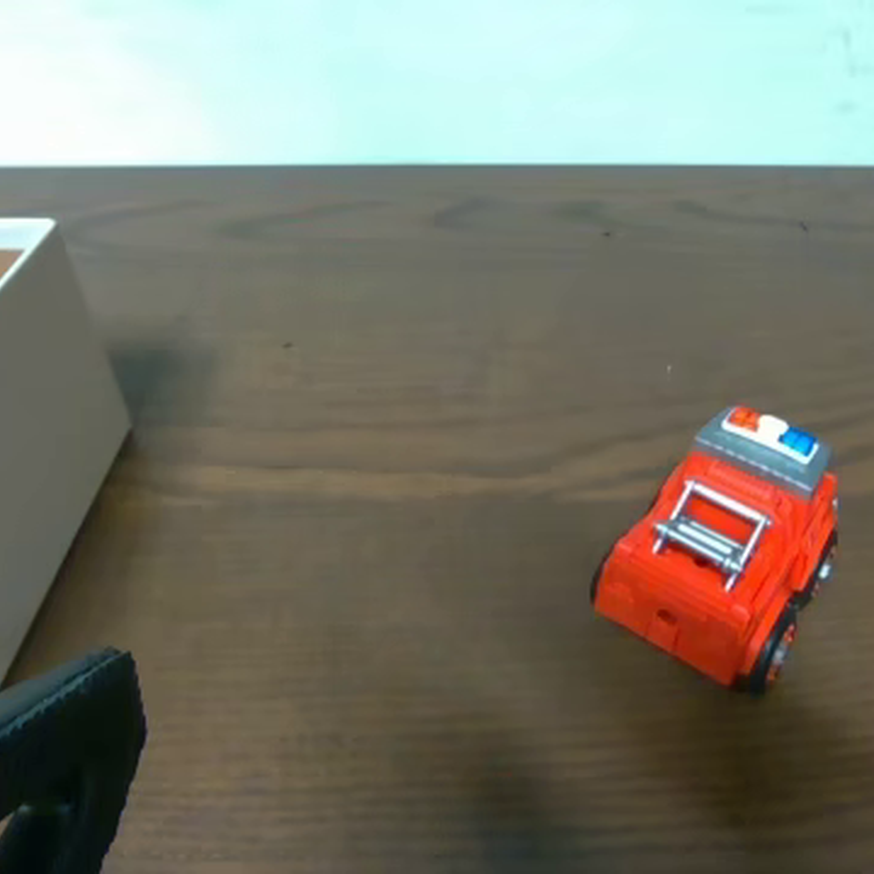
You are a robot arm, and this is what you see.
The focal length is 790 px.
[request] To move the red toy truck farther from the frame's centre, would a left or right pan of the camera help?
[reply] left
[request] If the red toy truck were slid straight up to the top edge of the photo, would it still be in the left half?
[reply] no
